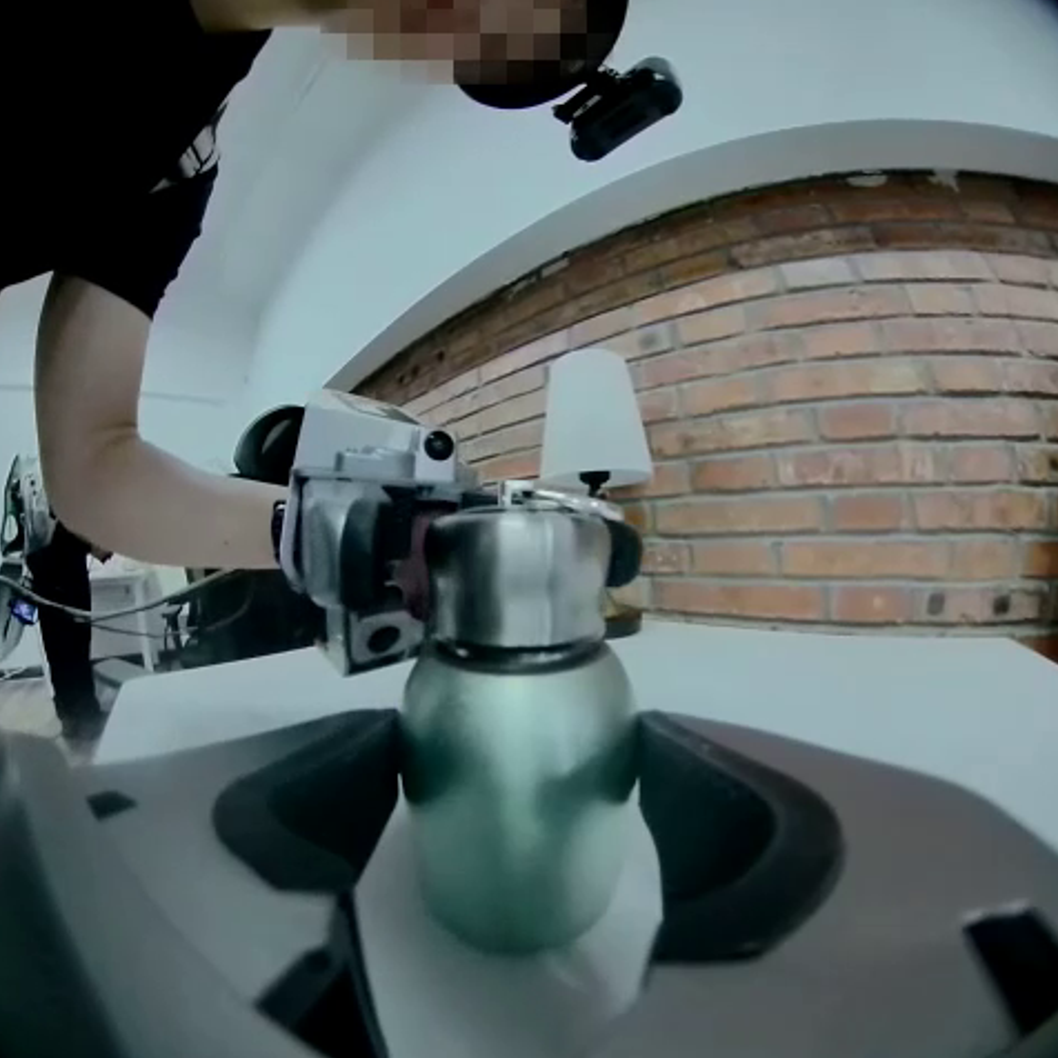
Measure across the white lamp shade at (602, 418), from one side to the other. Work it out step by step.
Actual span: about 12.6 cm
Edge pixels: (545, 418), (641, 418)
Apparent span = 641 - 545 = 96 px
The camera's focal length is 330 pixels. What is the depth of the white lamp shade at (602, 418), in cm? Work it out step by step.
Distance from the camera = focal length * actual span / apparent span = 330 * 12.6 / 96 = 43.3 cm
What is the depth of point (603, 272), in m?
0.52
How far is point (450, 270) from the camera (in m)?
0.59
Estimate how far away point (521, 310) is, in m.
0.65
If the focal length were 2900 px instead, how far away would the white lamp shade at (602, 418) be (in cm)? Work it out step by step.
Distance from the camera = focal length * actual span / apparent span = 2900 * 12.6 / 96 = 380.6 cm
